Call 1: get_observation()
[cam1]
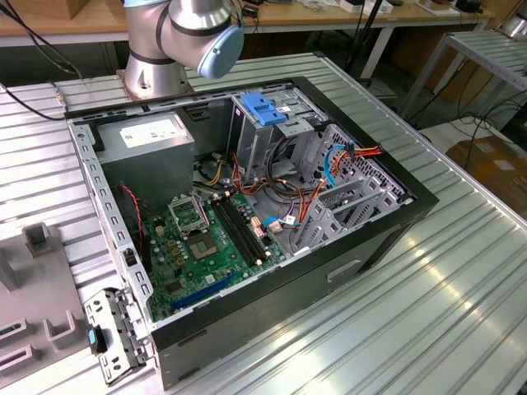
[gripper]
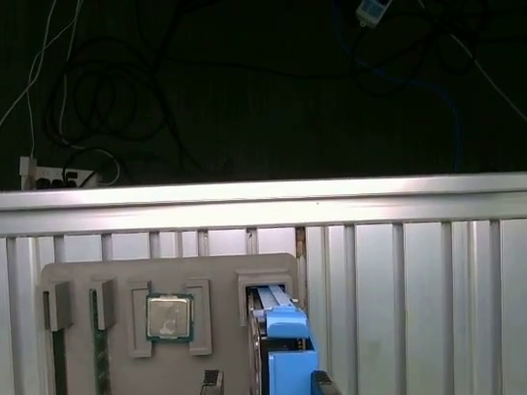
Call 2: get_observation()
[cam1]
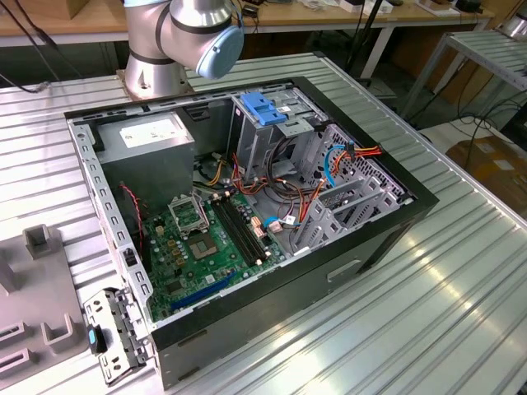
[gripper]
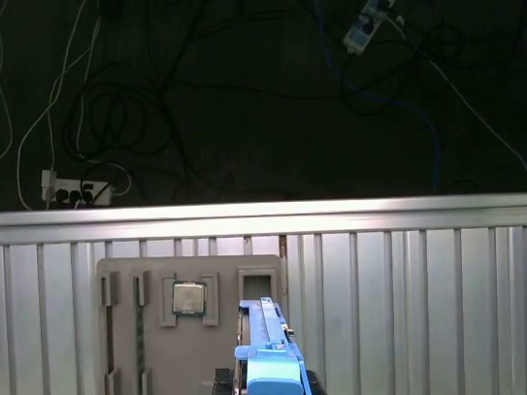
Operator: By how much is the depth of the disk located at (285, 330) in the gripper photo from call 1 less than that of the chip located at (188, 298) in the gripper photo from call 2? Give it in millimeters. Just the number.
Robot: 253
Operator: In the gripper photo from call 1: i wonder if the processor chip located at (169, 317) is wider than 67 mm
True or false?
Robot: False
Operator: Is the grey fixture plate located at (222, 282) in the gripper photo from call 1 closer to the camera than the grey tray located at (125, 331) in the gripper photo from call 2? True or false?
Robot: True
